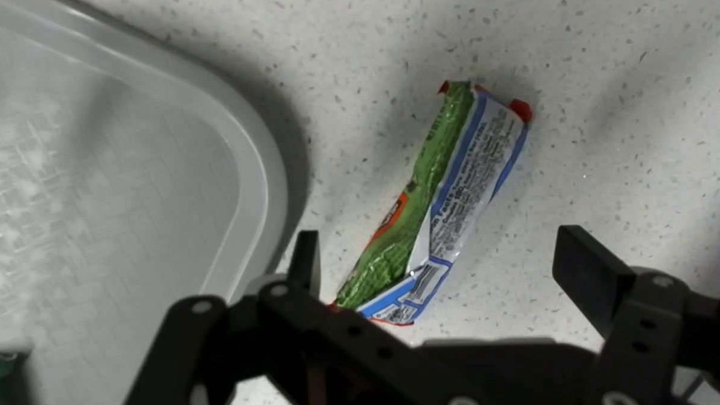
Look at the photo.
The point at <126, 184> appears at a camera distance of 18 cm.
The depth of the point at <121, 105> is 17 cm.
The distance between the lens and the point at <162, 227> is 19 cm.
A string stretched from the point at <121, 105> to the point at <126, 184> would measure 3 cm.
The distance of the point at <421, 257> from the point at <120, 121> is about 14 cm.
